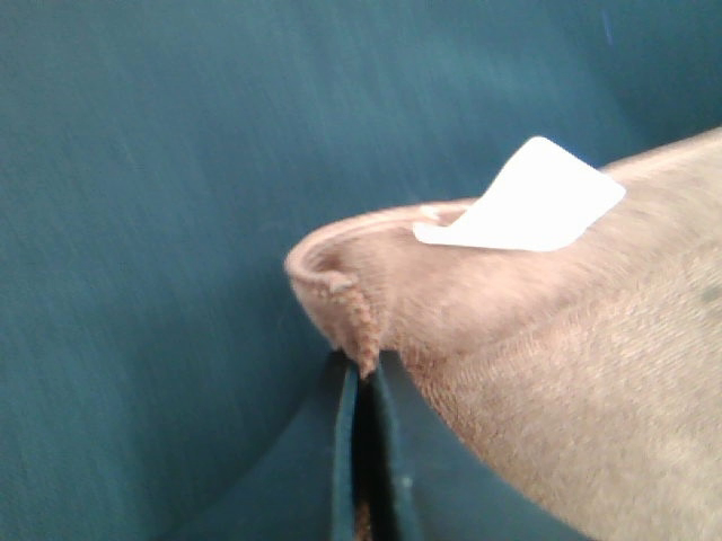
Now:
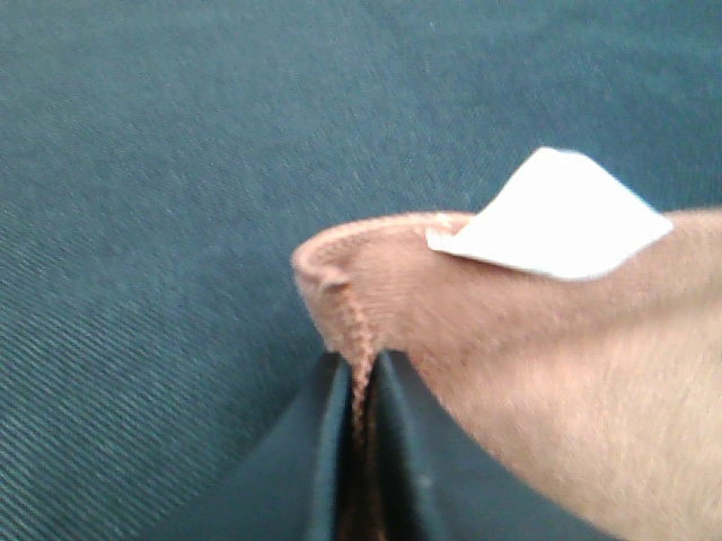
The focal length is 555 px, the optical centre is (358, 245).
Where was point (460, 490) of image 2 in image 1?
on the gripper
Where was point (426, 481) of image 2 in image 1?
on the gripper
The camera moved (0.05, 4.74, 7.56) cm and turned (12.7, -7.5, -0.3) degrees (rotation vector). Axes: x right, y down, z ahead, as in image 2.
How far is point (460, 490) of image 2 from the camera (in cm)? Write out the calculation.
Match in image 1: it moves with the camera, so can't triangulate
Depth by eye ≈ 6.9 cm
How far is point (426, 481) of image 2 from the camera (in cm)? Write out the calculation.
Match in image 1: it moves with the camera, so can't triangulate
Depth by eye ≈ 7.1 cm
